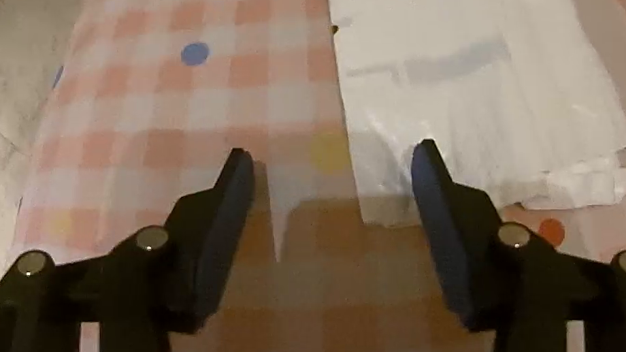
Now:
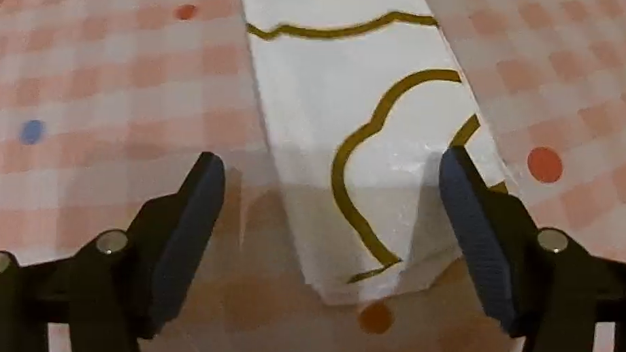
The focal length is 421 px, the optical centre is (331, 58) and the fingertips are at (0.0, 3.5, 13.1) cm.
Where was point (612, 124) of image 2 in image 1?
out of view
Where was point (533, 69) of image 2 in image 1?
out of view
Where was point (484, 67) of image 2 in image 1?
[622, 26]
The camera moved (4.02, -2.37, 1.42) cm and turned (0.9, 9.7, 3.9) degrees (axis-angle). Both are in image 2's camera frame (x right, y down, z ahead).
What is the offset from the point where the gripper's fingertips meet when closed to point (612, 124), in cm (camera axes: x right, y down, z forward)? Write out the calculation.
In image 1: out of view, so can't triangulate
Depth ≈ 14.9 cm
Right of the camera ≈ 12.0 cm
Down from the camera ≈ 2.8 cm
Offset = (right, down, depth) − fingertips = (12.0, 2.8, 14.9) − (0.0, 3.5, 13.1) = (12.0, -0.7, 1.8) cm
Between the fingers? no
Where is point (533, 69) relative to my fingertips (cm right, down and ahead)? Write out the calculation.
In image 1: out of view, so can't triangulate
Depth ≈ 16.5 cm
Right of the camera ≈ 8.6 cm
Down from the camera ≈ 0.5 cm
Offset = (right, down, depth) − fingertips = (8.6, 0.5, 16.5) − (0.0, 3.5, 13.1) = (8.6, -3.0, 3.4) cm
Between the fingers? no
